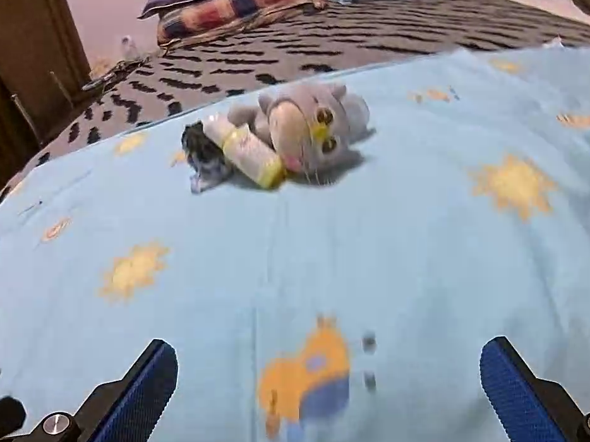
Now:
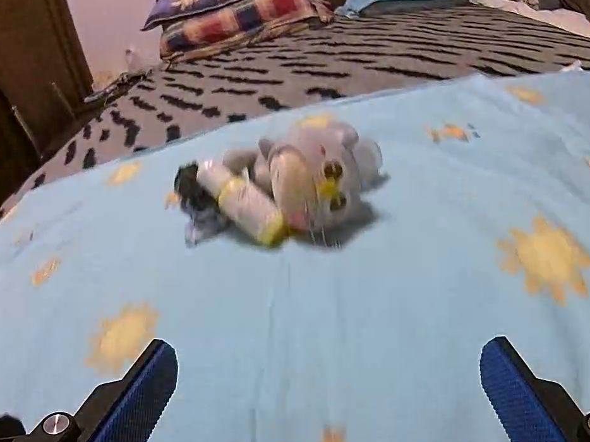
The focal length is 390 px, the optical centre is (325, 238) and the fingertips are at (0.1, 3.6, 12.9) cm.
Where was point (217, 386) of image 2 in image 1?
[222, 297]
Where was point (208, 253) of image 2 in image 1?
[212, 199]
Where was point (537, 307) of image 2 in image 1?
[505, 223]
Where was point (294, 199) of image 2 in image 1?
[290, 142]
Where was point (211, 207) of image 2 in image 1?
[216, 158]
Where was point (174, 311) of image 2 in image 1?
[183, 245]
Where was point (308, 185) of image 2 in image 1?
[302, 128]
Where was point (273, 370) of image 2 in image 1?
[272, 281]
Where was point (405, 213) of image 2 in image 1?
[390, 156]
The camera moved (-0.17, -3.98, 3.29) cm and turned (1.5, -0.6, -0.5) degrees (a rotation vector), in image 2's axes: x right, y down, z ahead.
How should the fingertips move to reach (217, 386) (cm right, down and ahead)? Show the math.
Same point in image 1: (222, 297)
Lens distortion: too large to triangulate
Estimated depth ≈ 19.6 cm
Right of the camera ≈ -5.9 cm
Down from the camera ≈ 8.1 cm
Offset = (right, down, depth) - fingertips = (-5.9, 8.1, 19.6) - (0.1, 3.6, 12.9) = (-6.0, 4.5, 6.7) cm
Between the fingers? no
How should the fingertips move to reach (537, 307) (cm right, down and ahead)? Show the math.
Same point in image 1: (505, 223)
Lens distortion: too large to triangulate
Estimated depth ≈ 18.0 cm
Right of the camera ≈ 11.1 cm
Down from the camera ≈ 3.6 cm
Offset = (right, down, depth) - fingertips = (11.1, 3.6, 18.0) - (0.1, 3.6, 12.9) = (11.0, 0.0, 5.1) cm
Between the fingers? no
